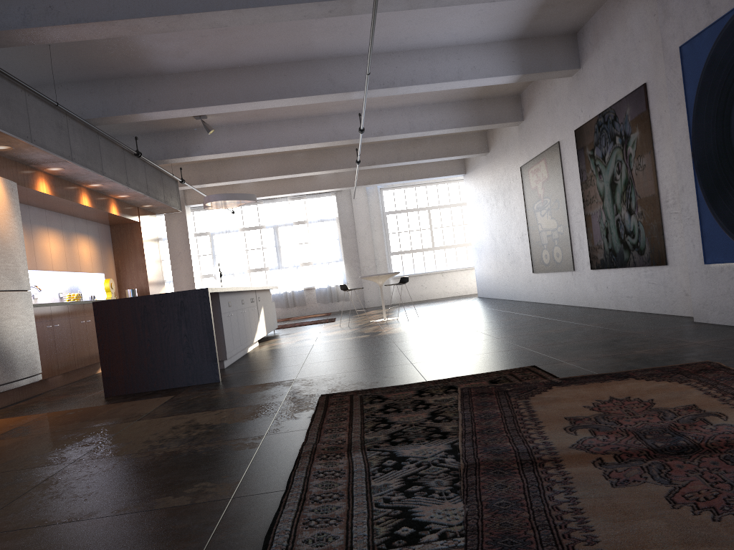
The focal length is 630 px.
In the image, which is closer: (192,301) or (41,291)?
(192,301)

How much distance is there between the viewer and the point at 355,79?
8.82 metres

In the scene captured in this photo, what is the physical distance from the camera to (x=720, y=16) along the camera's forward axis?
5.47 meters

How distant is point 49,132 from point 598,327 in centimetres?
656

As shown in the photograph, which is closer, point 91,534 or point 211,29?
point 91,534

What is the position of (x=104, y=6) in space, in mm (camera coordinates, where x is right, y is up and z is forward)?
(-2635, 2565, 5767)

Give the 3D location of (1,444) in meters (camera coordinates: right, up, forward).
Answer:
(-2.77, -1.10, 4.48)

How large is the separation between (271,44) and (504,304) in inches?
284

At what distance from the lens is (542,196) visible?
11.4m

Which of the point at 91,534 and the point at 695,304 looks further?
the point at 695,304

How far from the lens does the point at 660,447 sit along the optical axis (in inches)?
97.8

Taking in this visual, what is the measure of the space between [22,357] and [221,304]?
2.16 m

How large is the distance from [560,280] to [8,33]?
8.56 metres

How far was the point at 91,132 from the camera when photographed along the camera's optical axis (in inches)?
335

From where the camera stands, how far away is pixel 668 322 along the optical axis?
6.69 m

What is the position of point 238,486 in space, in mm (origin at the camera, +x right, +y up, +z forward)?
(-682, -868, 2785)

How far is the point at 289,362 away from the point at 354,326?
15.3 ft

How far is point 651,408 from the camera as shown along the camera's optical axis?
3.14m

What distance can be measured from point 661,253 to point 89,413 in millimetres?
6244

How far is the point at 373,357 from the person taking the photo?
6843mm

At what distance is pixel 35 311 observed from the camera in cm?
739

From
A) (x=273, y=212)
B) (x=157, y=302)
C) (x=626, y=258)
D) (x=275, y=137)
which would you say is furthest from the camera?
(x=273, y=212)

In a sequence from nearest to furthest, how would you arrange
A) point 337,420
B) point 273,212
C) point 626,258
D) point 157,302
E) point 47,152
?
point 337,420
point 157,302
point 47,152
point 626,258
point 273,212
